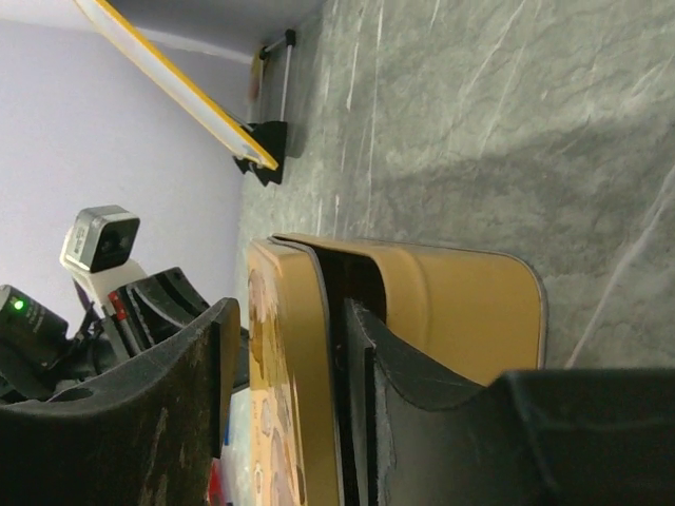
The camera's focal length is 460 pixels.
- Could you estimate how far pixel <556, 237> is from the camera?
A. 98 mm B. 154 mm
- B
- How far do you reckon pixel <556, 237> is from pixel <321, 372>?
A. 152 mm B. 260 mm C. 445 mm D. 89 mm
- D
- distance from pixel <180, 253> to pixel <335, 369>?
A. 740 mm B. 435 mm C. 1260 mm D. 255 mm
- A
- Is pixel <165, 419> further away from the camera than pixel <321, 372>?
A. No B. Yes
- A
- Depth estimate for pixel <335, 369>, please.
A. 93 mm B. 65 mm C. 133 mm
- C
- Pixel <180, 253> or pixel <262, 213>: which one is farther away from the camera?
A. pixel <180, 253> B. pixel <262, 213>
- A
